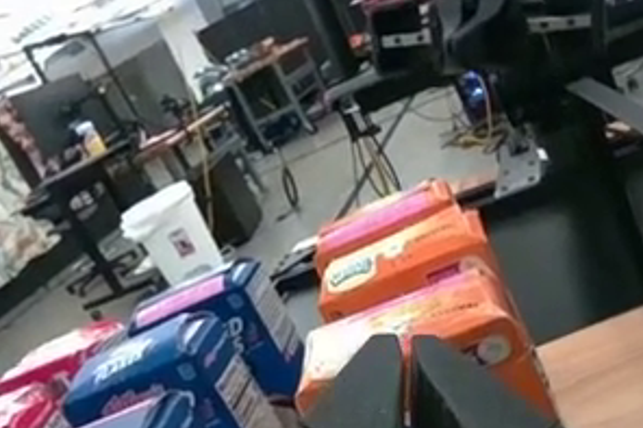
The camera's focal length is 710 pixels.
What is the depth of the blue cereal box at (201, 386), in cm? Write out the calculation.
Actual span ≈ 8.7 cm
Endpoints: (95, 357), (270, 406)
Span in the image = √((270 - 95)² + (406 - 357)²) = 182 px
Depth = focal length × actual span / span in the image = 710 × 8.7 / 182 = 33.9 cm
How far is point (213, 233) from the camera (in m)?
4.802
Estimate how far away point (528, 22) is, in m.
0.540
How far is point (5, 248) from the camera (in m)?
5.371
